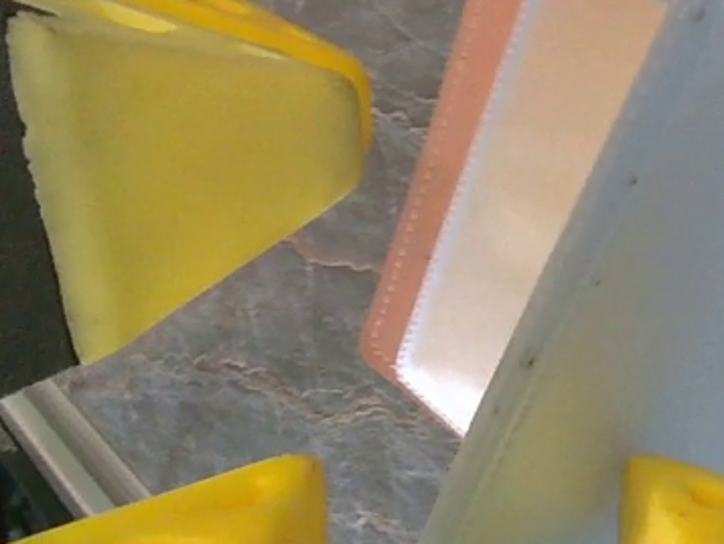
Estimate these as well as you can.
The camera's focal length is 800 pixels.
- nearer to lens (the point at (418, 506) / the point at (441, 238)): the point at (441, 238)
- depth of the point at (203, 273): 92 millimetres
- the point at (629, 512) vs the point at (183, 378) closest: the point at (629, 512)
